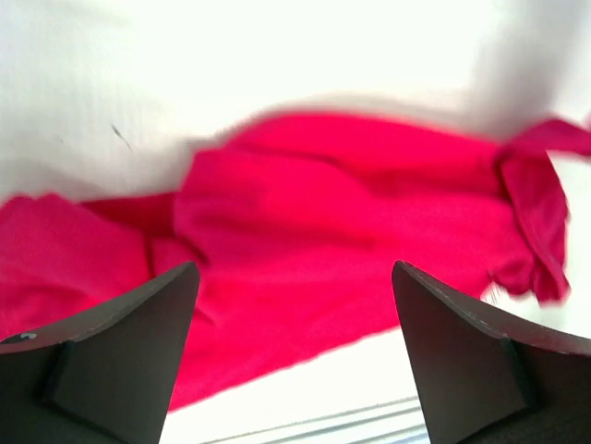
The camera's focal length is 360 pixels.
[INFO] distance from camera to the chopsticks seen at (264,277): chopsticks not visible
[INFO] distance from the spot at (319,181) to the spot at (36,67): 0.186 m
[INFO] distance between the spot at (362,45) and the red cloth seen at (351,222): 0.138 m
